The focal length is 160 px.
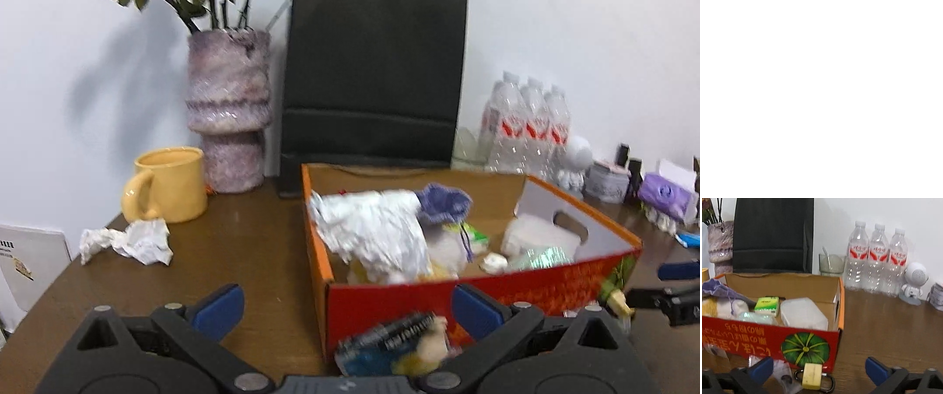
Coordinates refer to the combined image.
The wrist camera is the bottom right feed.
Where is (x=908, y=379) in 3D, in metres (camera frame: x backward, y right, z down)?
(-0.071, 0.049, 0.045)

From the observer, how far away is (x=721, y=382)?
6.6cm

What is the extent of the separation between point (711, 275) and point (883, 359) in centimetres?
79.8

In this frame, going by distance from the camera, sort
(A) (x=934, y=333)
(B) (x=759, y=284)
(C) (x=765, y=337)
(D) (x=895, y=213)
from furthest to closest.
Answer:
(D) (x=895, y=213)
(B) (x=759, y=284)
(A) (x=934, y=333)
(C) (x=765, y=337)

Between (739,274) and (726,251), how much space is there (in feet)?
0.57

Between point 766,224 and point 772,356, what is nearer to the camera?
point 772,356

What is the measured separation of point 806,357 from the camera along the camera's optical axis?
184 millimetres

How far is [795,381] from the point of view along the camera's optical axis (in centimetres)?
17.2

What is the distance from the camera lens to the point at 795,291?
15.79 inches

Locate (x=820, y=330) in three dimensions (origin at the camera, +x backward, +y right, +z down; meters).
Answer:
(-0.166, -0.002, 0.036)

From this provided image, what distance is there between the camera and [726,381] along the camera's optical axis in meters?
0.07

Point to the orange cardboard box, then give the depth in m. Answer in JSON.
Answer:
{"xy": [764, 338], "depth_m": 0.178}

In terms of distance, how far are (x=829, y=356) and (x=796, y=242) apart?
337 mm

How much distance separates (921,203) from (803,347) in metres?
0.58

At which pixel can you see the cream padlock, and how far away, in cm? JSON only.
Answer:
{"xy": [812, 376], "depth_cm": 16.8}

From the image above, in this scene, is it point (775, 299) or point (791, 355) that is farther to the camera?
point (775, 299)

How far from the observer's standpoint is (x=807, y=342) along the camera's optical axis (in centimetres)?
17.4

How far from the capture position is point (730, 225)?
0.46 m

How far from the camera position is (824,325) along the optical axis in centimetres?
24.7
